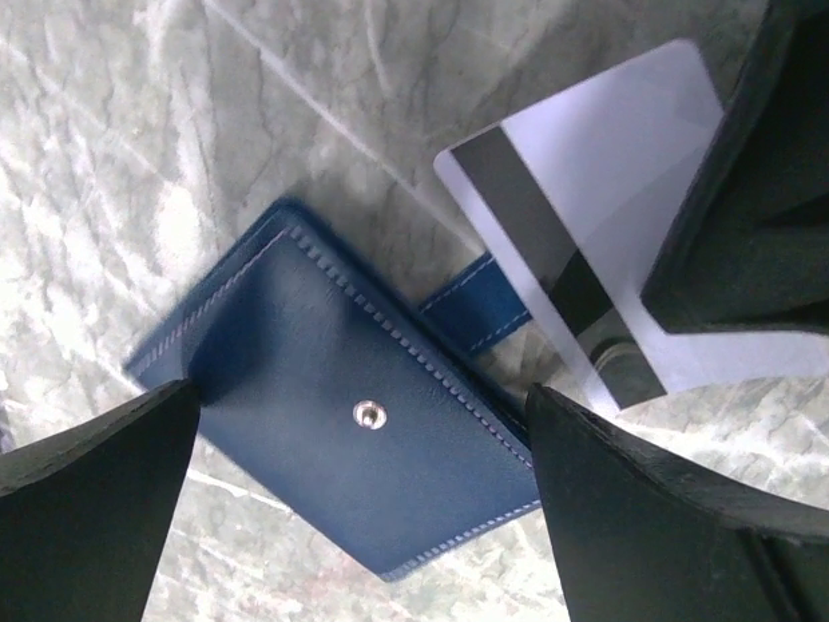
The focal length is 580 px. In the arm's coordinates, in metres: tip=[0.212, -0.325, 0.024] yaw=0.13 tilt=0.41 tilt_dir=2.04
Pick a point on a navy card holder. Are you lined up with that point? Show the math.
Navy card holder: pixel (354, 415)
Spot straight below the gripper: (360, 392)
Gap right in the picture ≈ -0.001 m
Gap up in the picture ≈ -0.007 m
Picture right, in the arm's axes = (cos(yaw), sin(yaw)) = (cos(0.13), sin(0.13)) = (0.992, 0.130)
Picture up, in the arm's axes = (-sin(yaw), cos(yaw)) = (-0.130, 0.992)
Move = gap right · picture right + gap up · picture up = -0.001 · (0.992, 0.130) + (-0.007) · (-0.130, 0.992) = (0.000, -0.007) m
Target = tip + move = (0.212, -0.325) + (0.000, -0.007) = (0.212, -0.332) m
Distance to move = √(0.000² + (-0.007)²) = 0.007 m
Lined up (within 0.02 m)? 0.007 < 0.02, so yes
